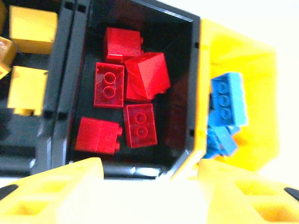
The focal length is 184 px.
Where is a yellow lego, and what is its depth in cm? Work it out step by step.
Pixel: (28, 88)
Edges: (23, 114), (30, 67)
Size in the image = sqrt((30 - 23)**2 + (114 - 67)**2) = 48 px
True size ~ 4.5 cm
Depth = focal length * true size / size in the image = 184 * 4.5 / 48 = 17.2 cm
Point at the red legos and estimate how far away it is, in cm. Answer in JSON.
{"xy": [140, 126], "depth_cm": 21.1}
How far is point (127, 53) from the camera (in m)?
0.20
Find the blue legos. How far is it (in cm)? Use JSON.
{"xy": [227, 100], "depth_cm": 21.9}
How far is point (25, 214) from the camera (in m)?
0.06
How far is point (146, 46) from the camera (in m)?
0.24
